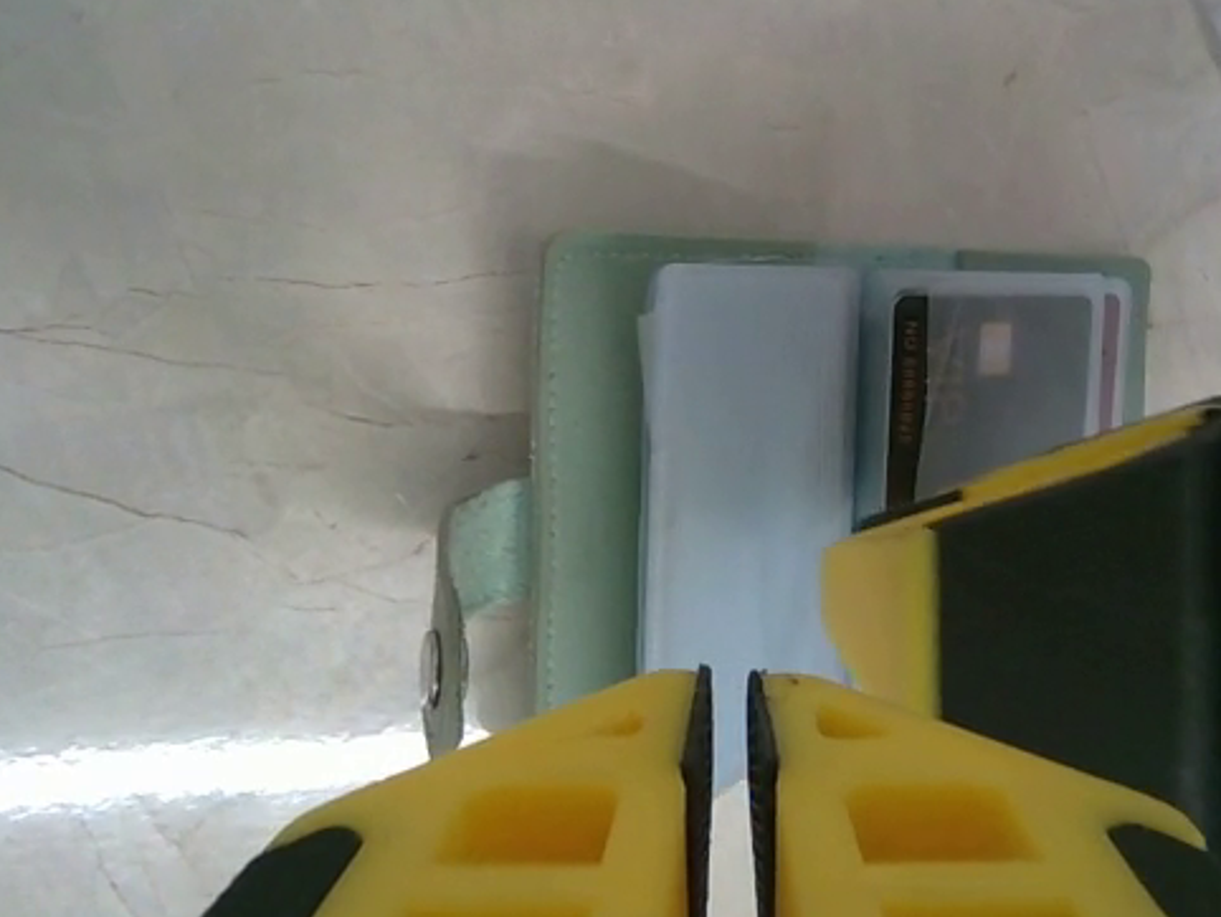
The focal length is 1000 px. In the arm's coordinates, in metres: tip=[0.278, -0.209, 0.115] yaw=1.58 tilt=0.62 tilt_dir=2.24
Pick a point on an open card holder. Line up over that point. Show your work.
Open card holder: pixel (583, 449)
Spot straight below the gripper: (461, 505)
Offset right in the image ≈ 0.022 m
Offset up in the image ≈ 0.009 m
Image right, in the arm's axes = (cos(yaw), sin(yaw)) = (cos(1.58), sin(1.58)) = (-0.009, 1.000)
Image up, in the arm's axes = (-sin(yaw), cos(yaw)) = (-1.000, -0.009)
Move = offset right · image right + offset up · image up = 0.022 · (-0.009, 1.000) + 0.009 · (-1.000, -0.009) = (-0.009, 0.022) m
New position = tip + move = (0.278, -0.209) + (-0.009, 0.022) = (0.269, -0.187) m
Length of the move = √((-0.009)² + 0.022²) = 0.024 m
Already lined up (within 0.02 m)? 0.024 ≥ 0.02, so no
